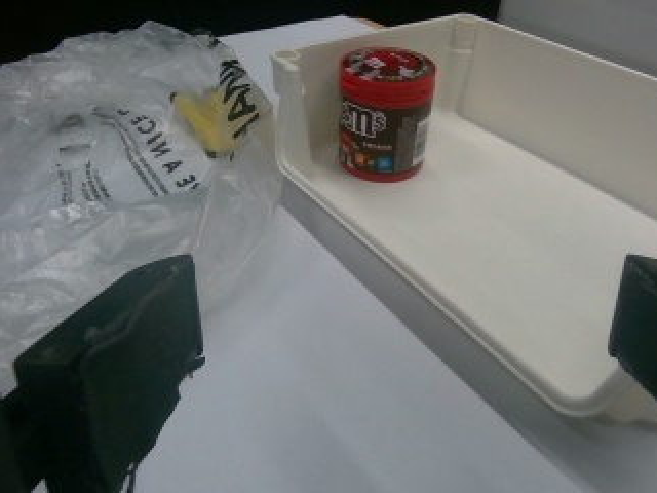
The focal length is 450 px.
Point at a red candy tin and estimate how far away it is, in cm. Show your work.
Location: (387, 74)
Endpoints: (387, 48), (387, 181)
Size in pixels = 181 - 48 = 133 px
True size ≈ 8.9 cm
Depth = focal length * true size / size in pixels = 450 * 8.9 / 133 = 30.1 cm
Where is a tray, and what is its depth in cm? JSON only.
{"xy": [592, 167], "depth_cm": 32.7}
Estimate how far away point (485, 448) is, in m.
0.19
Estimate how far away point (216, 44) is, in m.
0.37
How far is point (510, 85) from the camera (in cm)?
36.0
